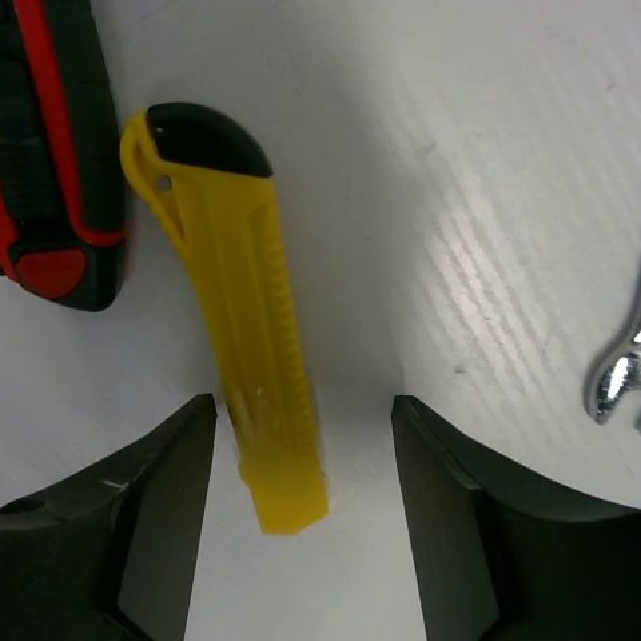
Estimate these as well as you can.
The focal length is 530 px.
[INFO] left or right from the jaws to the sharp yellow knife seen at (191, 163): left
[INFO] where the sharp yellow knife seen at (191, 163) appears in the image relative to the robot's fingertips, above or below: above
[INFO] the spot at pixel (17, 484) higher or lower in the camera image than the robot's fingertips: lower
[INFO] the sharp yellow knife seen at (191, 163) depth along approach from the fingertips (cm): 2.1
